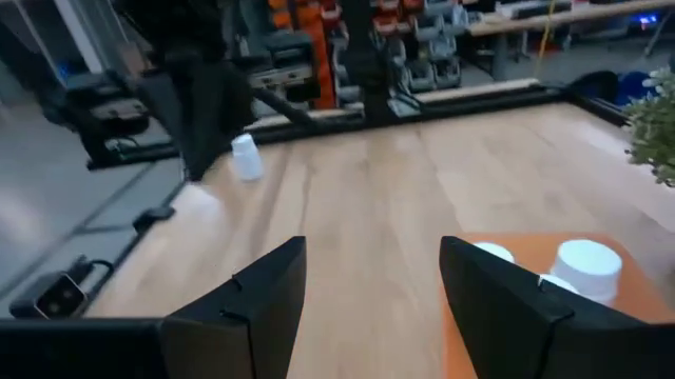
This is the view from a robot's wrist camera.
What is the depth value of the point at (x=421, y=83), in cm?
223.2
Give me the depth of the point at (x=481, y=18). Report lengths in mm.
2219
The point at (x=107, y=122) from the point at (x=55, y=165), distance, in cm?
389.4
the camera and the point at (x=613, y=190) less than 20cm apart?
no
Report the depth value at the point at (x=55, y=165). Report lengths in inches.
126.7
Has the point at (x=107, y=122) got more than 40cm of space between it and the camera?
no
